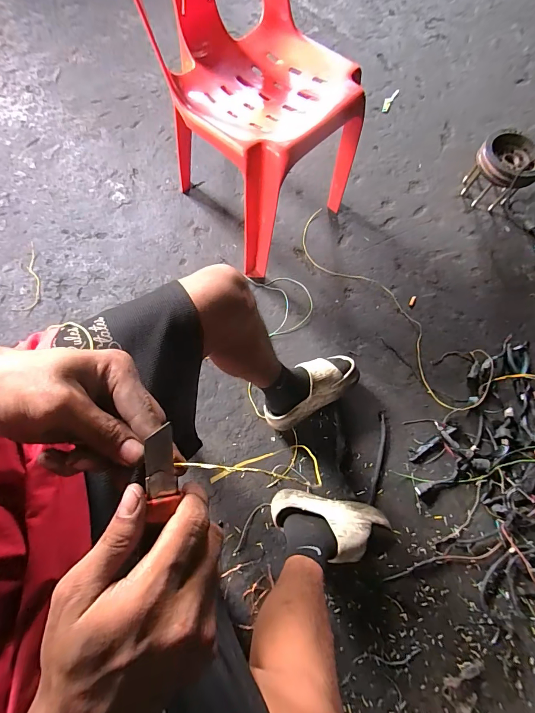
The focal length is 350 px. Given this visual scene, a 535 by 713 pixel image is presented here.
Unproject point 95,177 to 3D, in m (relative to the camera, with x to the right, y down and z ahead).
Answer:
(-0.562, -0.586, 1.088)

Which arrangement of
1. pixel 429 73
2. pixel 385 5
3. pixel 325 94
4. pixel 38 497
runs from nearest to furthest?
pixel 38 497 < pixel 325 94 < pixel 429 73 < pixel 385 5

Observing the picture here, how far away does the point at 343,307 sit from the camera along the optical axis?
39.88 inches

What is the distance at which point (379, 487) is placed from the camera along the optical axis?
0.862m

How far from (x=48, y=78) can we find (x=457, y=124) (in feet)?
4.698

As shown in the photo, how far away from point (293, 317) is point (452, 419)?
49.5cm

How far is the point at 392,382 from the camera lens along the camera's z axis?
0.940m

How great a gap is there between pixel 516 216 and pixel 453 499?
0.868 meters

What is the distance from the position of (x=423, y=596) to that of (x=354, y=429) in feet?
1.243

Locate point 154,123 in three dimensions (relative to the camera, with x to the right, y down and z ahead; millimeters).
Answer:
(-394, -810, 1163)

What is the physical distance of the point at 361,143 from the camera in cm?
118.4

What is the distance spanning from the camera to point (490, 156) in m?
1.014

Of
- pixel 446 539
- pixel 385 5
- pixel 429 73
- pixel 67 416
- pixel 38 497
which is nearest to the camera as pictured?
pixel 67 416

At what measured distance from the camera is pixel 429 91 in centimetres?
123.5

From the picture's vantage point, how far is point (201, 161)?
114.2 centimetres

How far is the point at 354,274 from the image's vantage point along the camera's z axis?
1.039 metres

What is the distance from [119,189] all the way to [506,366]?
124.9 centimetres

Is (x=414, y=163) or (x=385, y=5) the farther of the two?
(x=385, y=5)

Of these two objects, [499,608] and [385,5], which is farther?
[385,5]

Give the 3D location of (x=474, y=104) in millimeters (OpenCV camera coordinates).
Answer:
(725, -889, 1220)

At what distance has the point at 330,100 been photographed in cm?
73.8

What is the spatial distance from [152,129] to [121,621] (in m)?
1.390

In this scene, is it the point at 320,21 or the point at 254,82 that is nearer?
the point at 254,82
